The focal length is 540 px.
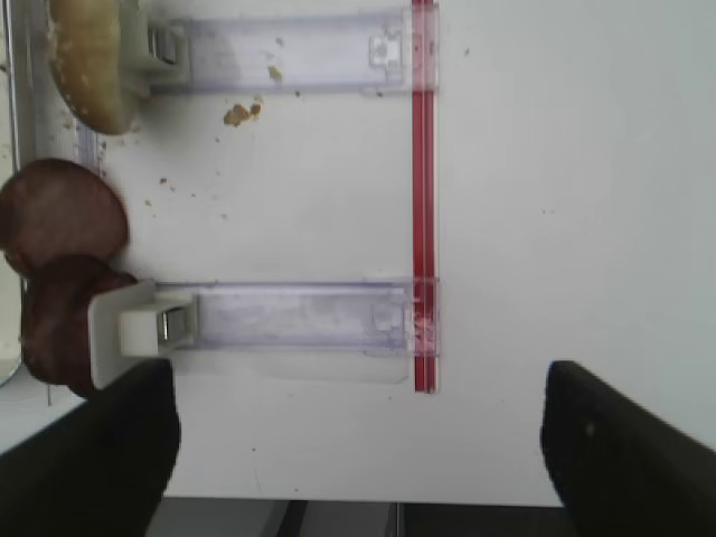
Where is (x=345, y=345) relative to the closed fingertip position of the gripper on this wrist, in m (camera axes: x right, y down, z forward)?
(-0.008, 0.013, 0.148)

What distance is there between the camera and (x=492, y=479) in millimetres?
268

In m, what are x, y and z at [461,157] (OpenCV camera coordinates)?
(0.047, -0.045, 0.258)

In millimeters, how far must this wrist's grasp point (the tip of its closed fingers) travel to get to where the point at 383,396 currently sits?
155

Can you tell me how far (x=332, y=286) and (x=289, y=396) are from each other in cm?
5.9

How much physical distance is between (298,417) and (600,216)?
0.175 metres

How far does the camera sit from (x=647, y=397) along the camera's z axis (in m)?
0.261

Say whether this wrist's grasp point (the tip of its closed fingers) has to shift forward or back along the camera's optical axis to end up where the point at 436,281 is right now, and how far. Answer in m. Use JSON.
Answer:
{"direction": "forward", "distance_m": 0.143}

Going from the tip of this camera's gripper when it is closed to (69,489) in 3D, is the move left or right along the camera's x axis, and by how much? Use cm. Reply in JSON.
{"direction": "left", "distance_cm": 4.2}

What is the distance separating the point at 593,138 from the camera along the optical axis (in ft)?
0.832

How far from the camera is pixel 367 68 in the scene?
0.258 m

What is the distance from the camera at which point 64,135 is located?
0.269 metres

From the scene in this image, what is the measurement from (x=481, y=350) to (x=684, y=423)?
10.1 cm

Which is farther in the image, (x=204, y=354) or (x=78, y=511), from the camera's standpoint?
(x=204, y=354)

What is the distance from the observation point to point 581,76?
0.252 metres

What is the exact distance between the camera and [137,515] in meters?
0.102

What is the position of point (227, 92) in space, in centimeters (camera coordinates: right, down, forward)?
(-6.4, -7.6, 26.3)

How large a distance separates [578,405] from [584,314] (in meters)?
0.172

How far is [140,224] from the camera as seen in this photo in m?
0.270

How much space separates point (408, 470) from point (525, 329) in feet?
0.295

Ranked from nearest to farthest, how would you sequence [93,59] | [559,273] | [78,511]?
[78,511] → [93,59] → [559,273]

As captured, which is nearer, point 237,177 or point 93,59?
point 93,59

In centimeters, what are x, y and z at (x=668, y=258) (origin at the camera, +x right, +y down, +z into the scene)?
(14.3, 0.3, 25.6)

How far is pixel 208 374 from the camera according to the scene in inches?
10.76

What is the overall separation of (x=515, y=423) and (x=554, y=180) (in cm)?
11.8

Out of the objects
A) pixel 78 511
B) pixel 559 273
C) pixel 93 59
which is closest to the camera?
pixel 78 511

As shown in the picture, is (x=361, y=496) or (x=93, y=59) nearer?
(x=93, y=59)
